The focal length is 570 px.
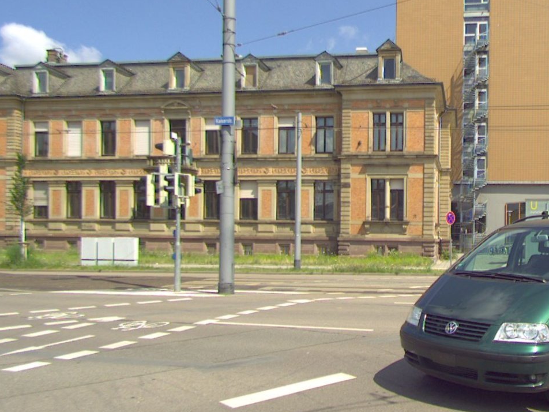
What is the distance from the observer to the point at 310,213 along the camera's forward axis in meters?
38.0

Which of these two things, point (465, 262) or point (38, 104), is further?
point (38, 104)

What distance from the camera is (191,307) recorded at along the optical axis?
12.4m

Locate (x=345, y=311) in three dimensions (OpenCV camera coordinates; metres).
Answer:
(1.40, 1.99, 11.08)

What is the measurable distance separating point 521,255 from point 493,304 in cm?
232

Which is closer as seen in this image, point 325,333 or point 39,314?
point 325,333

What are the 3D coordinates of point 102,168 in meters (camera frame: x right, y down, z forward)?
(-11.71, -2.47, 42.98)

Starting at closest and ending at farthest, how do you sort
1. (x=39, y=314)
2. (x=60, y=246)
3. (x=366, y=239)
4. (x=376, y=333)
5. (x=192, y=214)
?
(x=376, y=333) → (x=39, y=314) → (x=366, y=239) → (x=192, y=214) → (x=60, y=246)

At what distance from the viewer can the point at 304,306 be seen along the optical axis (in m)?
12.1

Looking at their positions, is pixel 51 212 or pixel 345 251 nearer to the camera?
pixel 345 251

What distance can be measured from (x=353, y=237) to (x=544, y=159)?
3301 cm

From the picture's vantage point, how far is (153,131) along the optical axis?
41932 mm

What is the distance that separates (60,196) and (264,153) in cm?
1524

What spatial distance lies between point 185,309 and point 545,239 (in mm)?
7985

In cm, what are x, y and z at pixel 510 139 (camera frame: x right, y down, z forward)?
(2547, -701, 5922)

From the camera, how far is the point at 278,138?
39.4 meters

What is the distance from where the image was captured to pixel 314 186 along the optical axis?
38350 mm

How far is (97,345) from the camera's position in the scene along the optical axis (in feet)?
27.5

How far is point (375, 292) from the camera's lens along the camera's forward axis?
1626cm

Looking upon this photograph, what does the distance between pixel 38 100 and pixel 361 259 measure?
87.4ft

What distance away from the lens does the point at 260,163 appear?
39.3 meters

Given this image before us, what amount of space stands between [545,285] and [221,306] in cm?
846

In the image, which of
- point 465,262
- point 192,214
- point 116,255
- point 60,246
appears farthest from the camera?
point 60,246
